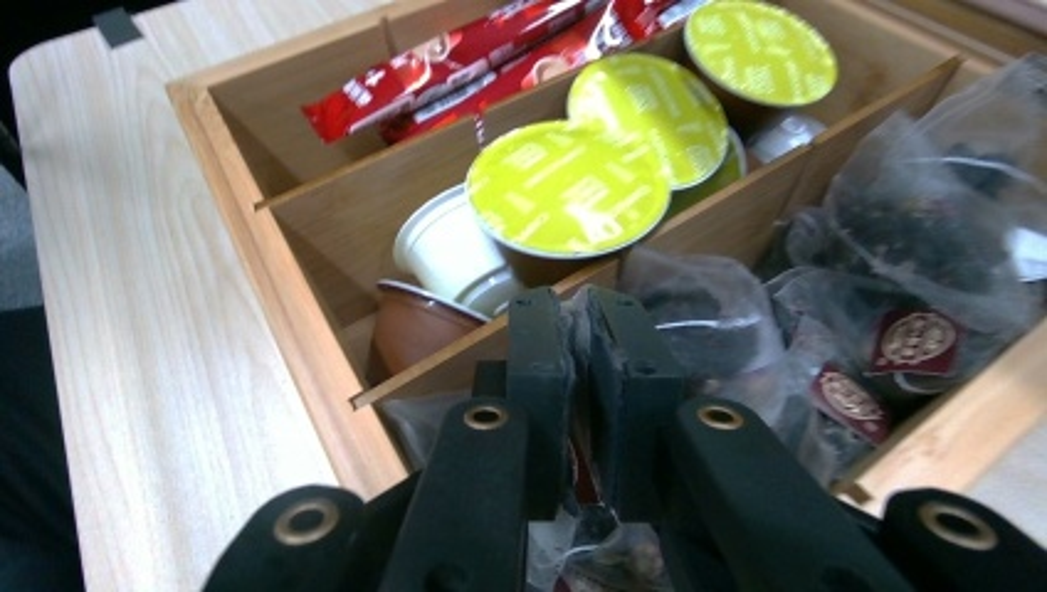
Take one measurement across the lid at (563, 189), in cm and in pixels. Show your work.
True span ≈ 5.1 cm
Opposite edges: (467, 189), (667, 189)
Apparent span = 667 - 467 = 200 px
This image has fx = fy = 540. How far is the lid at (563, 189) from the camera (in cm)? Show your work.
Depth = focal length × true span / apparent span = 540 × 5.1 / 200 = 13.8 cm
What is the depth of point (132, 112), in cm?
30.1
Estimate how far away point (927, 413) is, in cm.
11.0
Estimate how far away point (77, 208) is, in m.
0.258
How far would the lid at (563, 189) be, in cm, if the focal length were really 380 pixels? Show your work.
Depth = focal length × true span / apparent span = 380 × 5.1 / 200 = 9.7 cm
